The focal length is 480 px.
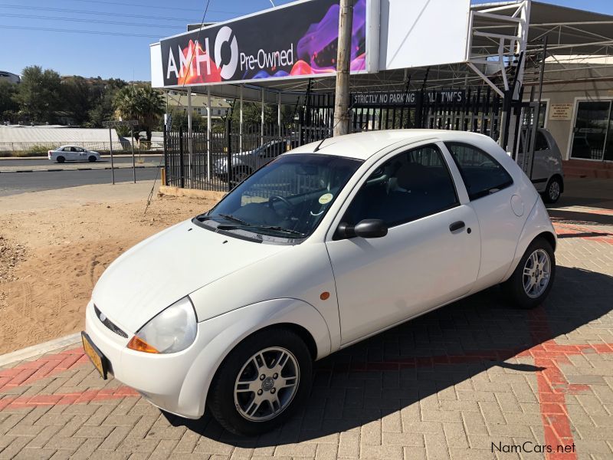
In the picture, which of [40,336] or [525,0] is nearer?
[40,336]

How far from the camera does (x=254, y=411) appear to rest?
289cm

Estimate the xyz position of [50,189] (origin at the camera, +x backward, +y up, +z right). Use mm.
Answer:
(-19000, 1609, -10249)

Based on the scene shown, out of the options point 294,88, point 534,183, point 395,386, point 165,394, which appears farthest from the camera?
point 294,88

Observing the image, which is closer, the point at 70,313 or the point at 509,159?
the point at 509,159

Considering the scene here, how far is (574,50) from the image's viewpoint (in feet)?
45.1

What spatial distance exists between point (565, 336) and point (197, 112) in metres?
73.9

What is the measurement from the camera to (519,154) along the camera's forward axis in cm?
1019

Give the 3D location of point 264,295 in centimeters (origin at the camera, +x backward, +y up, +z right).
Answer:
(-279, -38, -25)

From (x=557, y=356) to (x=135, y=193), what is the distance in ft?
50.7

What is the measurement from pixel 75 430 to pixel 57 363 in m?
1.18

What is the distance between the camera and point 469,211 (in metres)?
3.85

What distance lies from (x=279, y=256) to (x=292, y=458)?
1.18 metres

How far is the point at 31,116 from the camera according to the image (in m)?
78.8

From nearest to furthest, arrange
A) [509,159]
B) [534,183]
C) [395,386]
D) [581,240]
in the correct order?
[395,386], [509,159], [581,240], [534,183]

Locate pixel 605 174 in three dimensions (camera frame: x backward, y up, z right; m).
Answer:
(-16.12, 1.89, 10.15)

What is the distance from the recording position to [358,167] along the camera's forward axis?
3461mm

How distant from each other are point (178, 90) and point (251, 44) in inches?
274

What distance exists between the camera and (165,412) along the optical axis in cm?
330

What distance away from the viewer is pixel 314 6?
32.5 feet

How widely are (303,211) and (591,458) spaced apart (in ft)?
7.48

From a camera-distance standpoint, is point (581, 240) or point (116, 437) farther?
point (581, 240)

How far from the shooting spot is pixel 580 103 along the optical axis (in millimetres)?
16922
